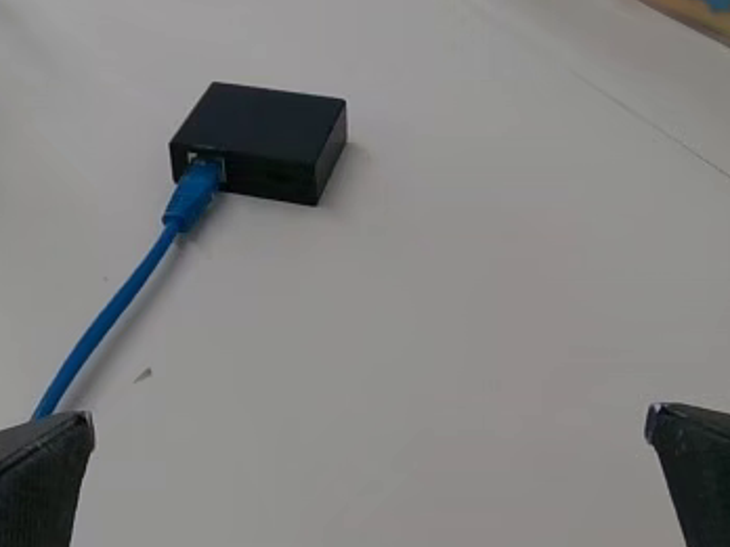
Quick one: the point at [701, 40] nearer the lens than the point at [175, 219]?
no
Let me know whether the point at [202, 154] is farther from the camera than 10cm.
yes
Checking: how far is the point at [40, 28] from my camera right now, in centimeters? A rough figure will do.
37cm
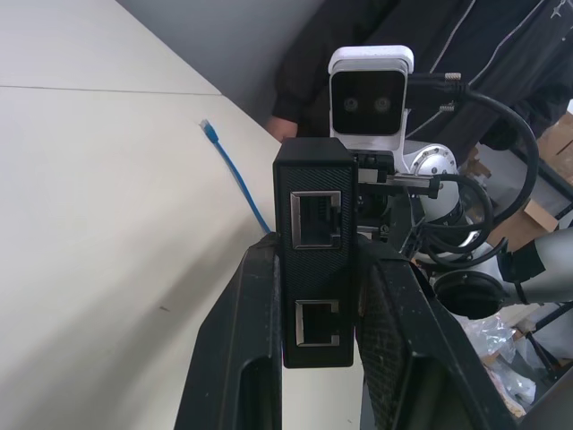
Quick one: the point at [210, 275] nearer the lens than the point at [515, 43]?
yes
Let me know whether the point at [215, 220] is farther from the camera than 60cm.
no
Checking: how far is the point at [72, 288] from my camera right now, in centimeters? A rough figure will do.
20cm
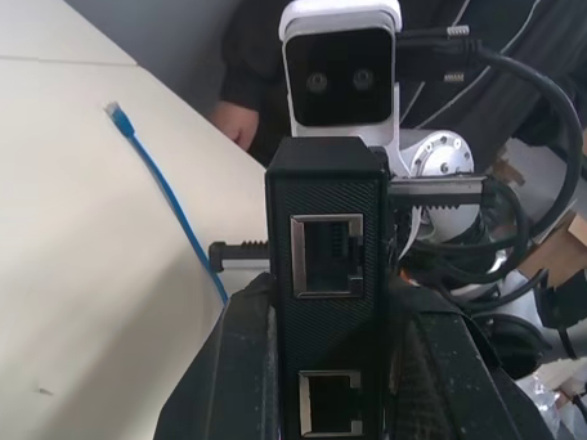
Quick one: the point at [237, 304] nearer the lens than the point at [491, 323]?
yes
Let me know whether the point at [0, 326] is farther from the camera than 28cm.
no
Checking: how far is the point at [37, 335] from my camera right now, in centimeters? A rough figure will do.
23cm
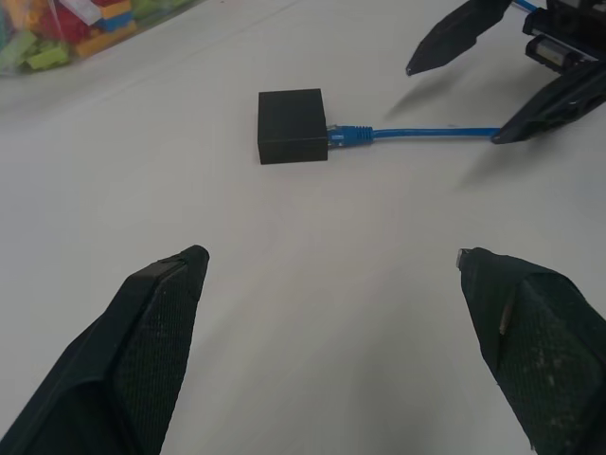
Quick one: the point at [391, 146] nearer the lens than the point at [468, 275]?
no
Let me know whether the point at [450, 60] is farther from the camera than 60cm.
no
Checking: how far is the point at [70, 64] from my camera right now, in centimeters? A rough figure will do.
33cm
